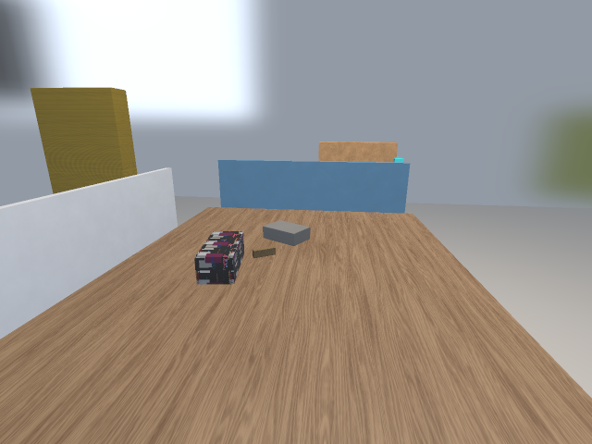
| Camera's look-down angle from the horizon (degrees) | 17 |
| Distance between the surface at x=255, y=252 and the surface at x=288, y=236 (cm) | 12.1 |
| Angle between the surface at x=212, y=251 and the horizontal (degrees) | 0 |
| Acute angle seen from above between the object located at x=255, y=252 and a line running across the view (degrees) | 25 |
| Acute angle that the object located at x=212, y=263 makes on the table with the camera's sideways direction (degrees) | 88 |
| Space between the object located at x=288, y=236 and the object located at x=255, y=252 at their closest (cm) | 6.9 |
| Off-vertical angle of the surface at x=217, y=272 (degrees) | 0 |
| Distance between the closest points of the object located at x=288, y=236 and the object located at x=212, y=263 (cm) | 11.8 |
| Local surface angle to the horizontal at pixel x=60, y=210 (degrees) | 90 |
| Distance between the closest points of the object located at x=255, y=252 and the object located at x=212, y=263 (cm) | 2.3 |
